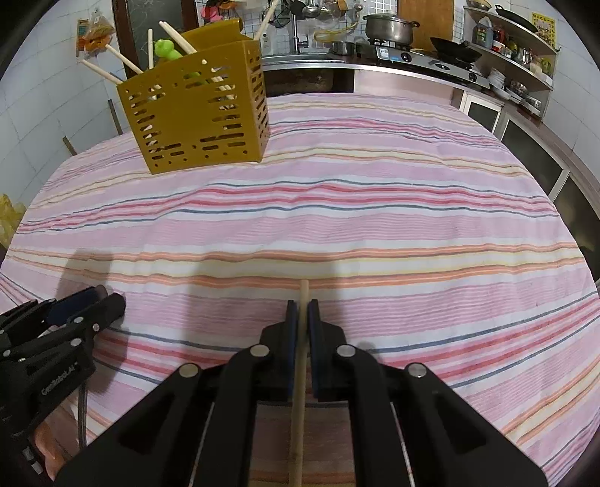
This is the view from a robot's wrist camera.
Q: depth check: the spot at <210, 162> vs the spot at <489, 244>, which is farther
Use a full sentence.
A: Between the spot at <489, 244> and the spot at <210, 162>, the one that lies farther from the camera is the spot at <210, 162>.
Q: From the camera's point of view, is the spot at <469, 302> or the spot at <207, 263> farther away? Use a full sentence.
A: Between the spot at <207, 263> and the spot at <469, 302>, the greater distance from the camera belongs to the spot at <207, 263>.
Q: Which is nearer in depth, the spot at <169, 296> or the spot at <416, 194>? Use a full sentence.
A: From the camera's viewpoint, the closer of the spot at <169, 296> and the spot at <416, 194> is the spot at <169, 296>.
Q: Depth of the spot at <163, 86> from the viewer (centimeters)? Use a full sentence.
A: The scene depth at the spot at <163, 86> is 15.6 cm.
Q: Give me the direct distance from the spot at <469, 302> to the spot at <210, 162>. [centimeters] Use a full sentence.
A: The distance separating the spot at <469, 302> and the spot at <210, 162> is roughly 27.2 cm.
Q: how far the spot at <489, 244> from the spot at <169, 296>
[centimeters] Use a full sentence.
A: A string stretched from the spot at <489, 244> to the spot at <169, 296> would measure 24.6 cm.
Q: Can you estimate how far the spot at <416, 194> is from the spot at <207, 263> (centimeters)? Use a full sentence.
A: The direct distance between the spot at <207, 263> and the spot at <416, 194> works out to 17.8 cm.
